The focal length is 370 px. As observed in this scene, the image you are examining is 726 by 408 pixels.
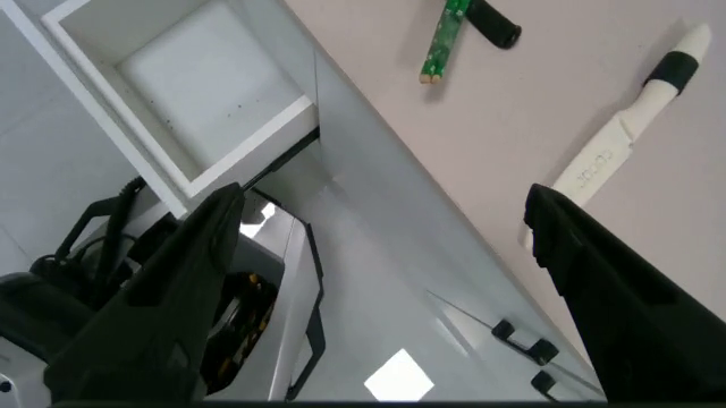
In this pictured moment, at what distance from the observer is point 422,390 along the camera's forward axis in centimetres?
98.5

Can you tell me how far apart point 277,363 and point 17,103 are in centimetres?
100.2

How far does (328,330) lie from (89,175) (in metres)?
0.773

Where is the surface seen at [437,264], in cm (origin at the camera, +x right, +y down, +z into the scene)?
(10.4, 8.0, 53.1)

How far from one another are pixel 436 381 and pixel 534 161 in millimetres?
877

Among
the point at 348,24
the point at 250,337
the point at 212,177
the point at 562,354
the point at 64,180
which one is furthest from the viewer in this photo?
the point at 64,180

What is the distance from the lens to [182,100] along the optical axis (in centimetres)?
63.5

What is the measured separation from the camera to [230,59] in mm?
639

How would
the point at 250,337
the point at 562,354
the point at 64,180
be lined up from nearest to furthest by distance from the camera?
the point at 562,354 < the point at 250,337 < the point at 64,180

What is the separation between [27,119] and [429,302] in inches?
46.83

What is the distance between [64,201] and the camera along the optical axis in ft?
3.348

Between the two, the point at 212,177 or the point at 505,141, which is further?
the point at 212,177

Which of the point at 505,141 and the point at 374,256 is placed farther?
the point at 374,256

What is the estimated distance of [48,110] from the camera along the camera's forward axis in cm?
100.1

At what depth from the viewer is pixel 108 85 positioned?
0.523 metres

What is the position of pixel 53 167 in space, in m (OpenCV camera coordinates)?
(-0.847, -0.115, 1.014)

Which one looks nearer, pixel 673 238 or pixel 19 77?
pixel 673 238

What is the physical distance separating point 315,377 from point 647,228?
90.9 centimetres

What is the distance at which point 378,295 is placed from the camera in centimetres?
97.5

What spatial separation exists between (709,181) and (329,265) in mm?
799

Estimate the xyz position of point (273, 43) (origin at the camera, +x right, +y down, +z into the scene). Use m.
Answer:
(-0.104, -0.192, 0.432)

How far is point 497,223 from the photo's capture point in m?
0.252

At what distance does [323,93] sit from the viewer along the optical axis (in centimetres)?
39.2
